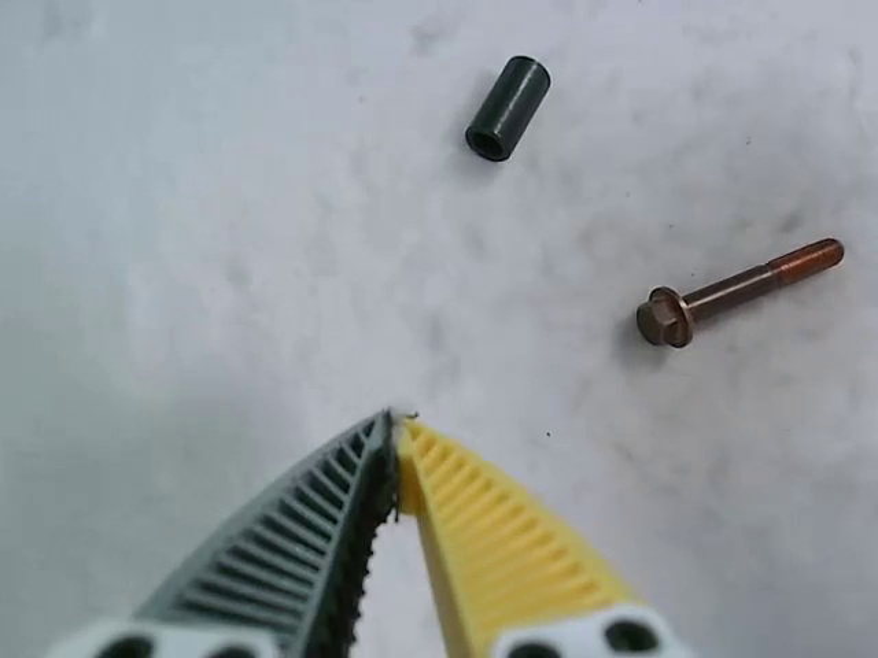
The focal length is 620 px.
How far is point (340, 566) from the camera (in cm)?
8.9
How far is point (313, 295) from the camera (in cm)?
19.6
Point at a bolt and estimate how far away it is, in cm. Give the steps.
Pixel: (734, 291)
Edge pixels: (639, 326), (811, 276)
Size in pixels = √((811 − 639)² + (326 − 276)²) = 179 px
Actual size ≈ 5.6 cm
Depth = focal length × actual size / size in pixels = 620 × 5.6 / 179 = 19.4 cm
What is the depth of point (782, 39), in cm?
21.9
